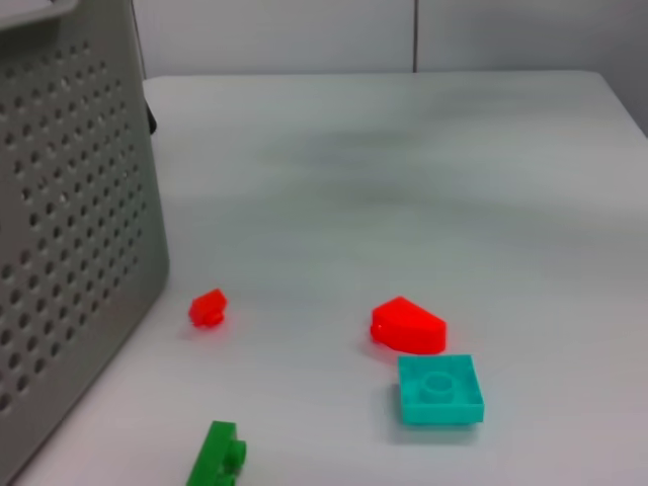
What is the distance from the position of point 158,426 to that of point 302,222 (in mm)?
199

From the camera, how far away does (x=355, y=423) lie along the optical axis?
9.93 inches

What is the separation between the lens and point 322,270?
36.5cm

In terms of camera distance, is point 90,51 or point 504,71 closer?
point 90,51

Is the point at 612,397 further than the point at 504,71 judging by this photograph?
No

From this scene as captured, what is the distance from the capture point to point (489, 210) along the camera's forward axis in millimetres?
423

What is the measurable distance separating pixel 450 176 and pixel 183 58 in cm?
53.1

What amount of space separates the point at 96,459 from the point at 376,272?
0.588ft

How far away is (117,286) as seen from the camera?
11.29 inches

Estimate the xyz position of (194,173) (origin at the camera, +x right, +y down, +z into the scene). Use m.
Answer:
(-0.104, -0.062, 0.524)

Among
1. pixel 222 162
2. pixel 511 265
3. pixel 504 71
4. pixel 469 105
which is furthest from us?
pixel 504 71

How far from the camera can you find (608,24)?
0.741 metres

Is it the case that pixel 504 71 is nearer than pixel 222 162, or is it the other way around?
pixel 222 162

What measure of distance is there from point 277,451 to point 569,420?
116 mm

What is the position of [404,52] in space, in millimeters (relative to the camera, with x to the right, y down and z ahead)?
(112, -253, 802)

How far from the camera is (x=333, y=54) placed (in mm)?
823

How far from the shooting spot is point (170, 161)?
1.827ft

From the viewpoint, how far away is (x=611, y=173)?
466 mm

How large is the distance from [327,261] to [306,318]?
2.39 inches

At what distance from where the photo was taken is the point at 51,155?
0.236m

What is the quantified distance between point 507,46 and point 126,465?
701mm

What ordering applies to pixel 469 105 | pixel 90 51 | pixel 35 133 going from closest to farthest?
pixel 35 133
pixel 90 51
pixel 469 105

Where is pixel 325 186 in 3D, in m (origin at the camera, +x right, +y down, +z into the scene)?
(0.006, -0.047, 0.479)
